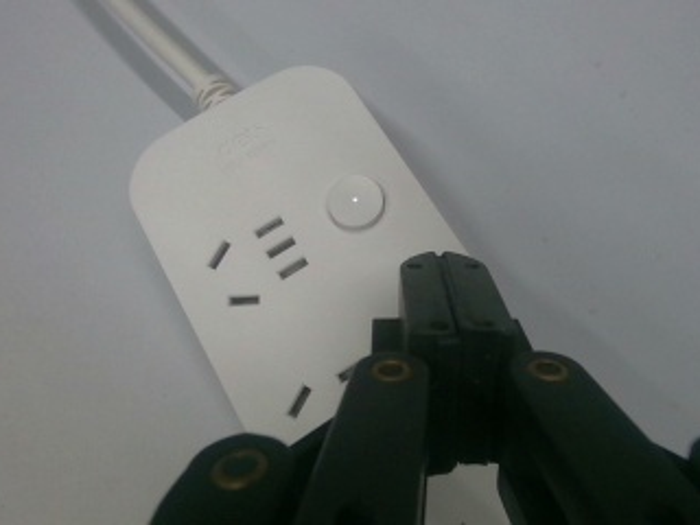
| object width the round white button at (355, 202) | 1.4 cm. |
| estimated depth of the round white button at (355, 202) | 12.0 cm. |
